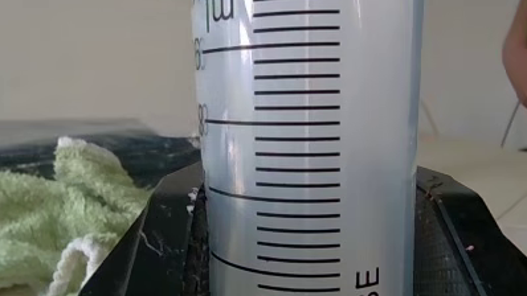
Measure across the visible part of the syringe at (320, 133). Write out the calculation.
Physical span: about 3.2 cm
Edges: (200, 133), (416, 133)
Span in the image = 416 - 200 = 216 px
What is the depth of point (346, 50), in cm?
7.0
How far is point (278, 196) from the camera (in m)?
0.073
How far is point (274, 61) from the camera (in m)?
0.071
